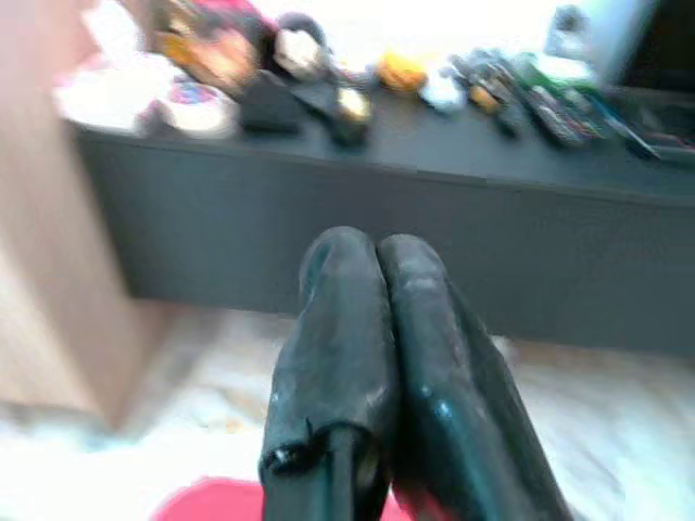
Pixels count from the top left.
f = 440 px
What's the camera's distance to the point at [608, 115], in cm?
Maybe 79.6 centimeters.
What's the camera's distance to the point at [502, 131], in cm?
Maybe 72.8 centimeters.
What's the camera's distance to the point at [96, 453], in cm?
Maybe 81.6 centimeters.
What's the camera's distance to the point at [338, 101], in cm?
Maybe 63.4 centimeters.
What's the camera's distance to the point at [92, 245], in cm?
Maybe 70.7 centimeters.
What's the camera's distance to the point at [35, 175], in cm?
Maybe 56.5 centimeters.
